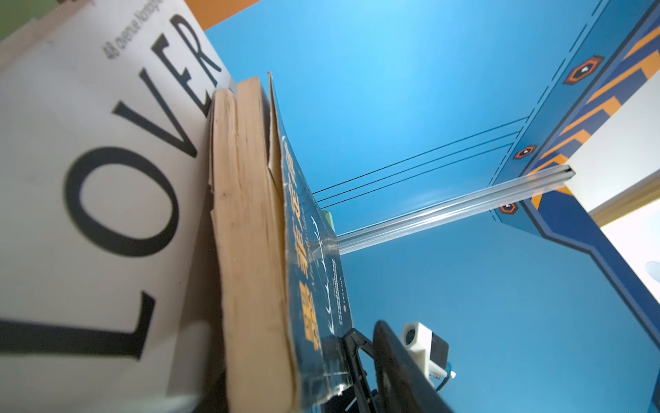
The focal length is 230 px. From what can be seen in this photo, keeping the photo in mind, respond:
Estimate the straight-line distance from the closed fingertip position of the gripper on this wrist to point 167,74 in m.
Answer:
0.125

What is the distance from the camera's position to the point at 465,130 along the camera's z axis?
0.422 m

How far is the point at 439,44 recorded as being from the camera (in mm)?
278

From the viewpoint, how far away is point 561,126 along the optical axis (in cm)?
46.8

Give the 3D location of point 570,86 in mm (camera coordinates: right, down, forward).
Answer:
(407, -177, 377)

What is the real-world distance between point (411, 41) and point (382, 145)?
163mm

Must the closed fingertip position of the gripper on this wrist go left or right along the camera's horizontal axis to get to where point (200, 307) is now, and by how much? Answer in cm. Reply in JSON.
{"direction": "left", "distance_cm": 4.5}

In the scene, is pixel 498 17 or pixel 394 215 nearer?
pixel 498 17

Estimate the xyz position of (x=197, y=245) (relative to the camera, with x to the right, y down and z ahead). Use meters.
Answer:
(-0.051, 0.016, 0.094)

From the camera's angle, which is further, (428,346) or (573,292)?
(573,292)

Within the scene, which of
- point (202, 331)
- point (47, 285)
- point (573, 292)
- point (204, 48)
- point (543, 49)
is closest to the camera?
point (47, 285)

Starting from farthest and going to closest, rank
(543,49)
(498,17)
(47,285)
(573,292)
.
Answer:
1. (573,292)
2. (543,49)
3. (498,17)
4. (47,285)

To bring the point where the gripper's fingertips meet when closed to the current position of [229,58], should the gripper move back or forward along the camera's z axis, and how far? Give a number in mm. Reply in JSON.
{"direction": "forward", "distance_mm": 153}

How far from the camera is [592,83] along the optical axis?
380 mm

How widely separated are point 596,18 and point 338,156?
365mm

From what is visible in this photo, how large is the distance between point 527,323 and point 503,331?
55 millimetres

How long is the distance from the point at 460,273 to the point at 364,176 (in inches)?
14.97

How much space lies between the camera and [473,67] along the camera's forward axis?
314 mm

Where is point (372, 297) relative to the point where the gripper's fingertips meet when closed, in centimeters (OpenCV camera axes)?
(14.3, 19.9, 55.7)

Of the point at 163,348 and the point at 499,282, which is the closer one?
the point at 163,348

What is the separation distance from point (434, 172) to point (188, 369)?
54.9 centimetres

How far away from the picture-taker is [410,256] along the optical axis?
2.176ft

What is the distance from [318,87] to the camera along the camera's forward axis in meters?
0.294

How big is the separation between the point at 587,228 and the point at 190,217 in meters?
0.847

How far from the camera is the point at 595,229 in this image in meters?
0.559

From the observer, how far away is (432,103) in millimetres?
353

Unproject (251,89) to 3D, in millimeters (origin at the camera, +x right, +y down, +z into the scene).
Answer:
(-31, -47, 102)
